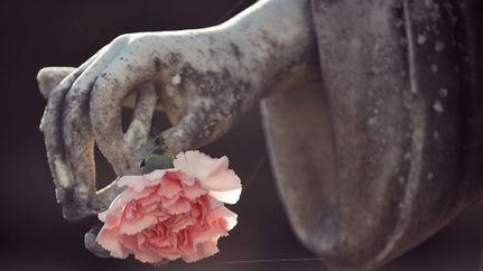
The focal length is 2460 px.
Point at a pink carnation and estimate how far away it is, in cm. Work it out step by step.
Position in the image: (173, 211)
Edge pixels: (99, 243), (239, 180)
Apparent size = sqrt((239 - 99)**2 + (243 - 180)**2) = 154 px
Physical size ~ 6.5 cm
Depth = focal length * physical size / apparent size = 2460 * 6.5 / 154 = 103.8 cm
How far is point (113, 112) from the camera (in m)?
1.123
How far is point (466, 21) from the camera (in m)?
1.186
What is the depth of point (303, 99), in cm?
122.8
